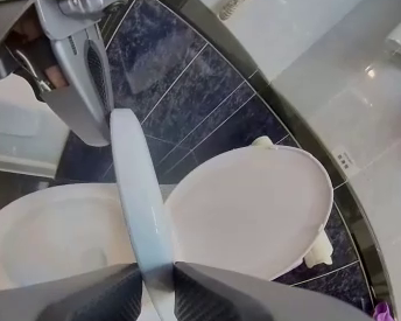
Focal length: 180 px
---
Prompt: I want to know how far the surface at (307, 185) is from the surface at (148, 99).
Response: about 52.0 centimeters

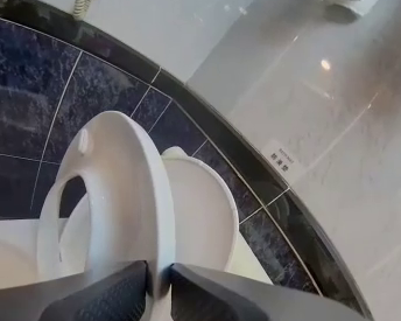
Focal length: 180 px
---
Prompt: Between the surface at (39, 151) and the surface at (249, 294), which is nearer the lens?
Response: the surface at (249, 294)

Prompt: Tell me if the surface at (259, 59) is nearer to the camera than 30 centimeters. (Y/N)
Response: N

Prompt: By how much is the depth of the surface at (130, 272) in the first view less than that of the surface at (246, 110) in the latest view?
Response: 36.6 centimeters

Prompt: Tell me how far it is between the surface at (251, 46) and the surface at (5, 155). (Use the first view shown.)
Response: about 101.7 centimeters

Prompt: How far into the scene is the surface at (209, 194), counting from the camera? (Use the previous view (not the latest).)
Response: about 50.3 centimeters

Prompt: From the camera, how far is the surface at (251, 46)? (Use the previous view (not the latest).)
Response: about 53.7 centimeters

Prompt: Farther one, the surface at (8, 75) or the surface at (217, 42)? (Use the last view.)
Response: the surface at (217, 42)

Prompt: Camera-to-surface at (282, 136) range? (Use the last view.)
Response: about 38.9 centimeters

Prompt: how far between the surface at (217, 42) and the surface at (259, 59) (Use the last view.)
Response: about 17.8 centimeters

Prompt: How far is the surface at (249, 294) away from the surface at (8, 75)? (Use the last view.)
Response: about 58.1 centimeters

